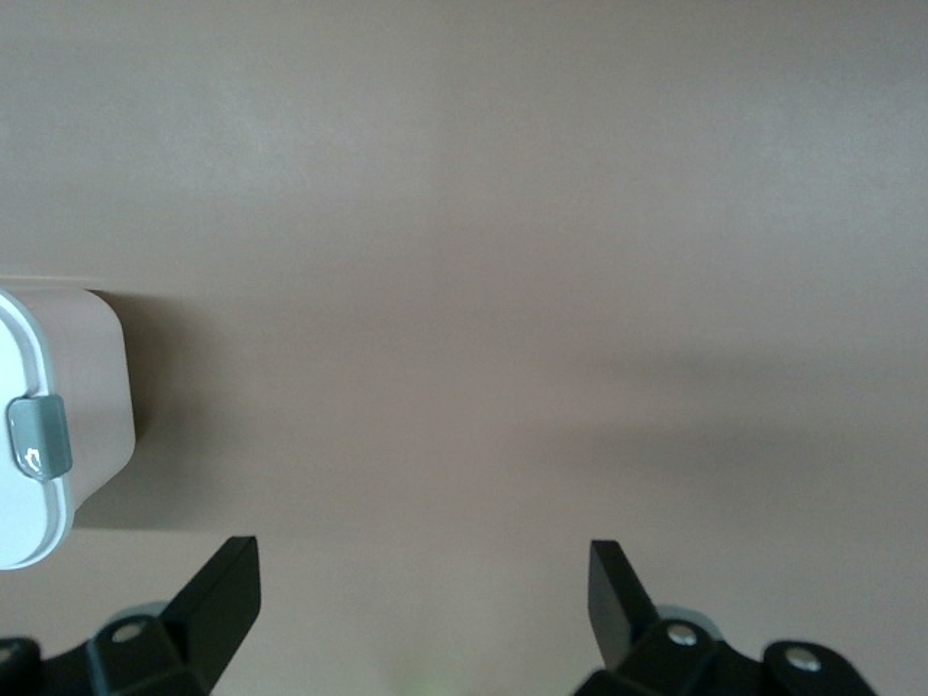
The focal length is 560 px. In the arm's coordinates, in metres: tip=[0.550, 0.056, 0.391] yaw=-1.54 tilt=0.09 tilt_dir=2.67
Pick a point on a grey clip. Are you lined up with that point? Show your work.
Grey clip: at (41, 437)
Where the gripper would land: (469, 335)
Error right in the image ≈ -0.318 m
Error up in the image ≈ -0.051 m
Image right, in the arm's axes = (cos(yaw), sin(yaw)) = (cos(-1.54), sin(-1.54)) = (0.031, -1.000)
Image up, in the arm's axes = (-sin(yaw), cos(yaw)) = (1.000, 0.031)
Move = error right · image right + error up · image up = -0.318 · (0.031, -1.000) + (-0.051) · (1.000, 0.031) = (-0.061, 0.316) m
New position = tip + move = (0.550, 0.056) + (-0.061, 0.316) = (0.489, 0.372) m
Distance to move = √((-0.061)² + 0.316²) = 0.322 m
Lined up (within 0.02 m)? 0.322 ≥ 0.02, so no
